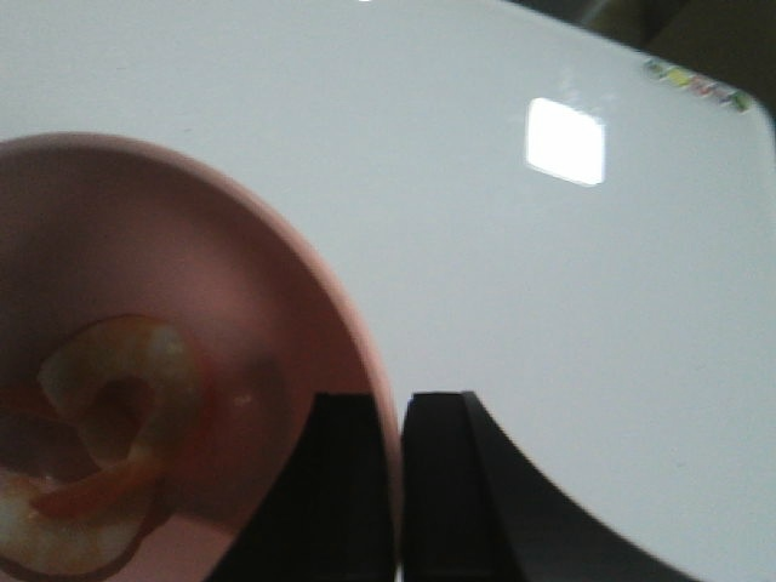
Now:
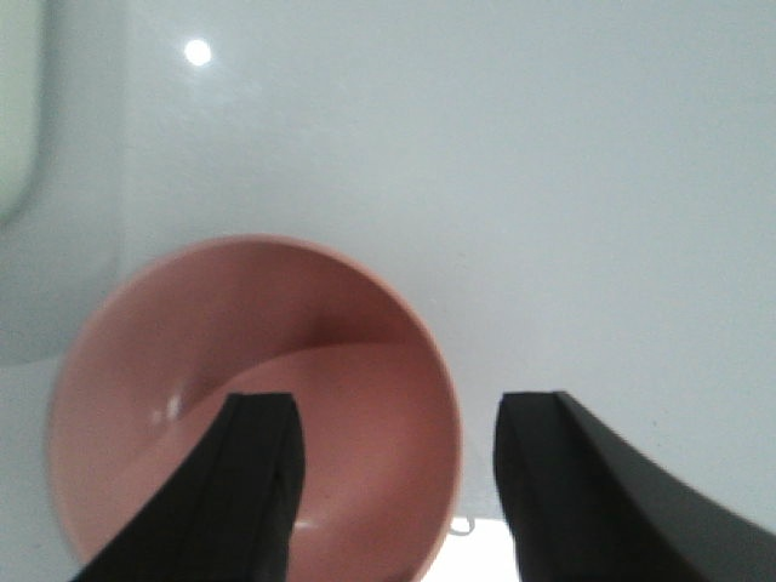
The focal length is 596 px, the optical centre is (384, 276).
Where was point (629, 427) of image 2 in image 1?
out of view
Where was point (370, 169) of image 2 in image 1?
out of view
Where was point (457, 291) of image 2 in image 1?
out of view
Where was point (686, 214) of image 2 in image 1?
out of view
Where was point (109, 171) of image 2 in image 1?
out of view
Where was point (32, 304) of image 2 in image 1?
out of view
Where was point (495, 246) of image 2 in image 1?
out of view
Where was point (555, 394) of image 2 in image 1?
on the gripper
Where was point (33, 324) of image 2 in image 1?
out of view
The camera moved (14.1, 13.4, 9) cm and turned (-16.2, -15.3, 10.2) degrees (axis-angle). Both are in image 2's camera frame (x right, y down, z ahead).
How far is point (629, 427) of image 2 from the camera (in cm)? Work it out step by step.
Same point in image 1: out of view, so can't triangulate
Depth by eye: about 26.0 cm
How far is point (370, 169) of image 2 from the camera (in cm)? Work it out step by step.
Same point in image 1: out of view, so can't triangulate
Depth by eye: about 27.3 cm
